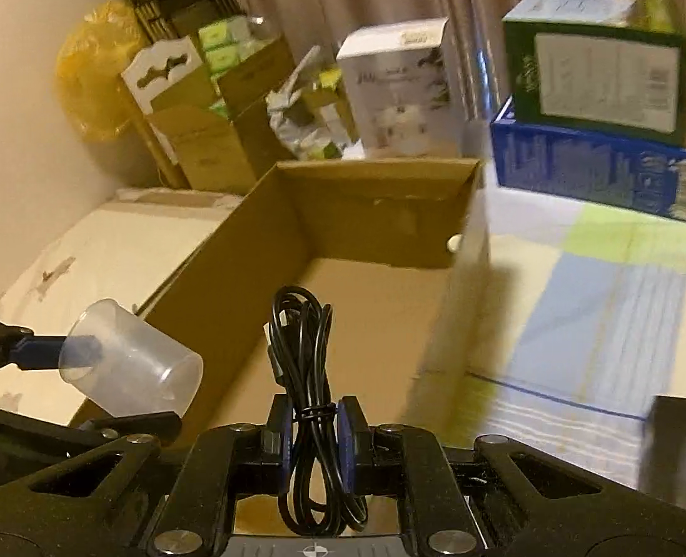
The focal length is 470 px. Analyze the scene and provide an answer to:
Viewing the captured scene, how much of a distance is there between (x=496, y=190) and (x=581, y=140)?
133 mm

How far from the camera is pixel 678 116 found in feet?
1.20

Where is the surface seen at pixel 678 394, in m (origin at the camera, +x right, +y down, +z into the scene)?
(0.279, 0.091, 0.304)

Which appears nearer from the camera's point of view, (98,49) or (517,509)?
(517,509)

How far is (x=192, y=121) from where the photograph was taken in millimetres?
1182

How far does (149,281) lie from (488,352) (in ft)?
3.15

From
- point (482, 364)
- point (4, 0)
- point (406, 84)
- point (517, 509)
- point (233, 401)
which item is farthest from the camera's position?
point (4, 0)

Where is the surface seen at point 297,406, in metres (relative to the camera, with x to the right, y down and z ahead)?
(-0.013, 0.036, 0.129)

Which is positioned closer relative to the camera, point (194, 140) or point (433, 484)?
point (433, 484)

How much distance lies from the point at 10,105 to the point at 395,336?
1.53 meters

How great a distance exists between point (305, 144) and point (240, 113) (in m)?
0.20

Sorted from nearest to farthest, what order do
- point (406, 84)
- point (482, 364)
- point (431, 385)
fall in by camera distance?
1. point (431, 385)
2. point (482, 364)
3. point (406, 84)

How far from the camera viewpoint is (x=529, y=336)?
392mm

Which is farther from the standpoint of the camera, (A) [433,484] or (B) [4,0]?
(B) [4,0]

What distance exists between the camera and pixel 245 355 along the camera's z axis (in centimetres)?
45.1

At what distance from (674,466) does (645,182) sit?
0.33 meters

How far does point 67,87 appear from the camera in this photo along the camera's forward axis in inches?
50.26

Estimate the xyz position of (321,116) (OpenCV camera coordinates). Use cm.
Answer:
(-5.2, -42.4, 117.3)

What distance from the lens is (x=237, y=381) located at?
1.436ft

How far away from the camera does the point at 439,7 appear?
54.24 inches

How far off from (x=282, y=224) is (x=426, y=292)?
16.5cm

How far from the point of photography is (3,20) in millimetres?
1072

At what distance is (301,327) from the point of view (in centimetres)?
14.0
